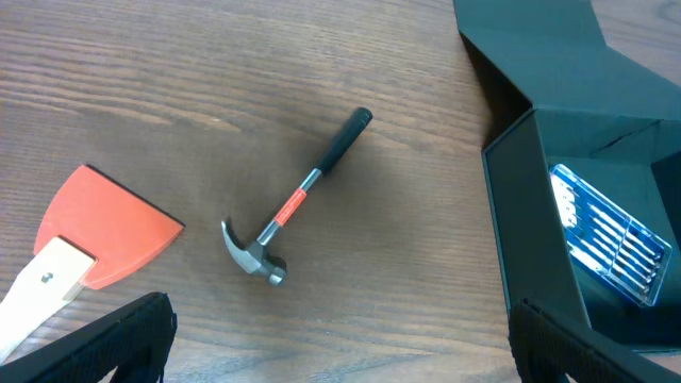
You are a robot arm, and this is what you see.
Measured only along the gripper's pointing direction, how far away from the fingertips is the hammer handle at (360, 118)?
258 millimeters
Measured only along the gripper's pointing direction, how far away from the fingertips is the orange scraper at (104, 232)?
146 millimeters
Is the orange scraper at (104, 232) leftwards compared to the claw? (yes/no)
Yes
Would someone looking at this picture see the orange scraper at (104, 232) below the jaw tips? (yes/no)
No
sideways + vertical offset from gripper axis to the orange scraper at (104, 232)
Left 179 millimeters, down 68 millimeters
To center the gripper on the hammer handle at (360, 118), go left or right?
Right
